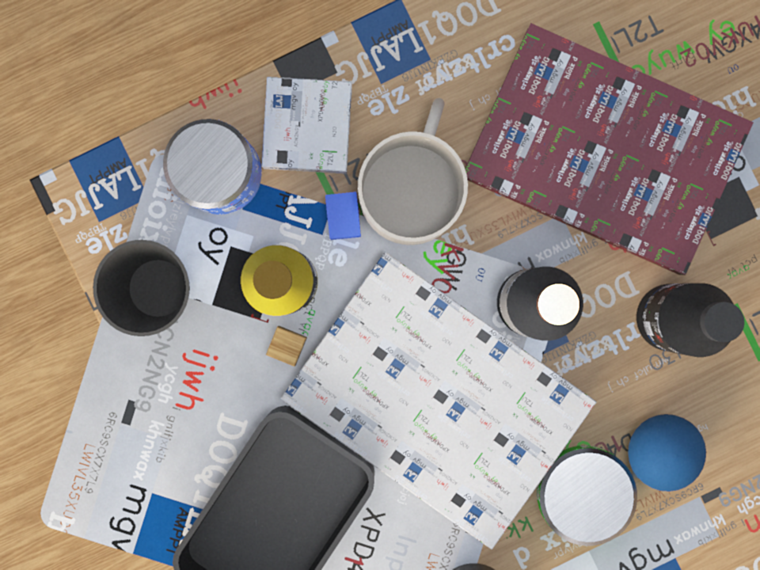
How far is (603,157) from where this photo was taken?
4.683 ft

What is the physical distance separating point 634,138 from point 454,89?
0.165 metres

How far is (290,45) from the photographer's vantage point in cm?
211.2

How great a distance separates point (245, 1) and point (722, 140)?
865 millimetres

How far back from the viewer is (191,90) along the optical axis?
2112mm

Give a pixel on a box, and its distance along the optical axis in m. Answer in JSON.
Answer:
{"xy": [438, 400], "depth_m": 1.398}

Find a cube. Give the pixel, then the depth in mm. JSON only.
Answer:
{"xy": [286, 346], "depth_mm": 1428}

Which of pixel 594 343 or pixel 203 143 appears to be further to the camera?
pixel 594 343

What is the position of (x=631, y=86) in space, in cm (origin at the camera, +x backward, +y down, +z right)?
(-142.8, -17.3, 21.9)

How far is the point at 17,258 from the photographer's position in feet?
6.925

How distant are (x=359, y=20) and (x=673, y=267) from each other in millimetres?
351

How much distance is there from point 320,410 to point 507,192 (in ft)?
0.818

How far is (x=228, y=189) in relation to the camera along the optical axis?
1.346 metres

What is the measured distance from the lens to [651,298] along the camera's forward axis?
1.408 metres

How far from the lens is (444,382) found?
1398mm

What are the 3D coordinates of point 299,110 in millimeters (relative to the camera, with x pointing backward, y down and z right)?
(-1428, -152, -70)

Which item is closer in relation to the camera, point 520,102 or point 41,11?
point 520,102

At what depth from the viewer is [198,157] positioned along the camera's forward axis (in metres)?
1.346

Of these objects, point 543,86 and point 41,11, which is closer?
point 543,86
